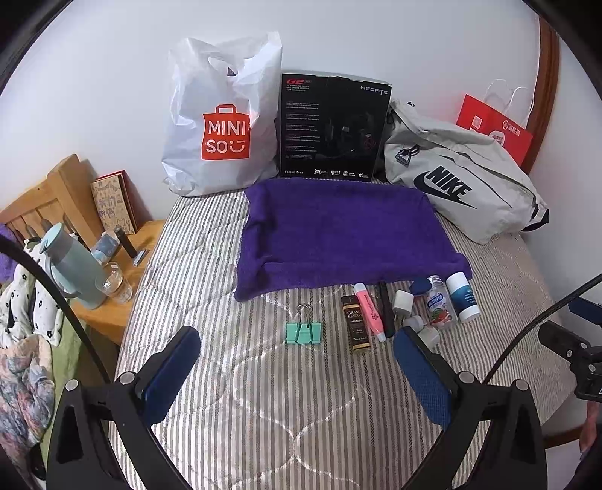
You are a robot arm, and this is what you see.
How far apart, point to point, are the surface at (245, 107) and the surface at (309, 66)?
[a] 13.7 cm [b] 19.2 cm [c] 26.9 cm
b
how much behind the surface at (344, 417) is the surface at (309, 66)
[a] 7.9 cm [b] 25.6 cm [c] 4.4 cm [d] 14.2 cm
d
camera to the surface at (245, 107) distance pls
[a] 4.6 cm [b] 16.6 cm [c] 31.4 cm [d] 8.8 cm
c
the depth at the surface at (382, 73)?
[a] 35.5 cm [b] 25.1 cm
a
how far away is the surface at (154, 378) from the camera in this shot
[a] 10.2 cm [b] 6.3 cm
b
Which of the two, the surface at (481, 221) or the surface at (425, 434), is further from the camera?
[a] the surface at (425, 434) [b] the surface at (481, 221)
b
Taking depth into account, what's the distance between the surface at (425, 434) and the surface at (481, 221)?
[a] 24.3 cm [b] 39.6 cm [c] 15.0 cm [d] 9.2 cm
b
